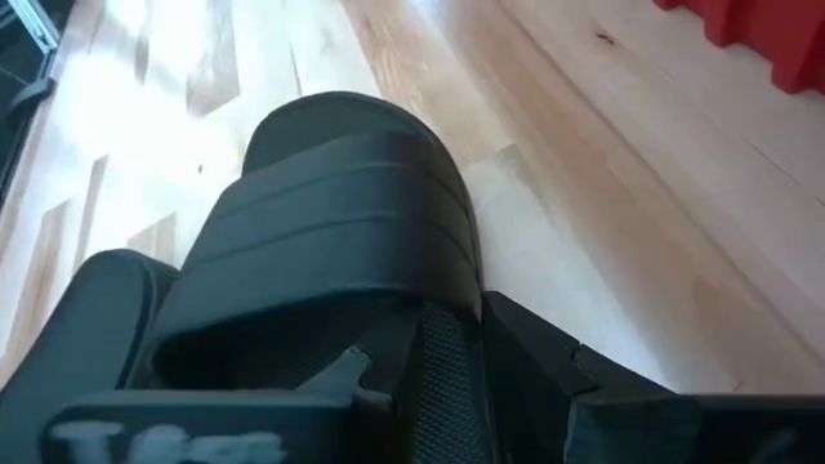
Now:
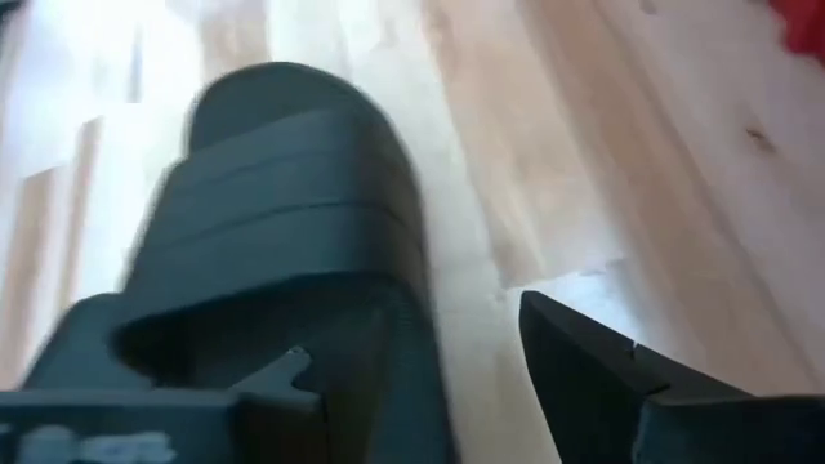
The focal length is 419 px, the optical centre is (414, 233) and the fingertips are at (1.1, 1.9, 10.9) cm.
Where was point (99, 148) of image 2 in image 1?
[102, 182]
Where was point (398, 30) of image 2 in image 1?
[334, 37]
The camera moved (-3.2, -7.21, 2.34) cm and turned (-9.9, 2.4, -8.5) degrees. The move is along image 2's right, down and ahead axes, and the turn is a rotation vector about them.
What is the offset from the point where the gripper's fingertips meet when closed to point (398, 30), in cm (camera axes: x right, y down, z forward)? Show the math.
Same point in image 1: (334, 37)
Lens distortion: small
With the camera's turn undone = (334, 37) rotated by (9.9, -2.4, 8.5) degrees = (345, -75)
Disparity in y = -75 − 30 = -105 px
Pixels from centre = -75 − 233 = -308 px
Depth = (focal length × move down − pixels from centre × move ahead) / disparity = (419 × (-7.21) − (-308) × 2.34) / (-105) = (-3020.99 − (-720.72)) / (-105) = -2300.27 / (-105) = 21.9 cm
Right of the camera = (x − centre x) × depth / focal length = (398 − 414) × 21.9 / 419 = -0.8 cm
Down from the camera = (y − centre y) × depth / focal length = (30 − 233) × 21.9 / 419 = -10.6 cm
From the fingertips = (right, down, depth) − fingertips = (-0.8, -10.6, 21.9) − (1.1, 1.9, 10.9) = (-1.9, -12.5, 11.0) cm
Between the fingers? no
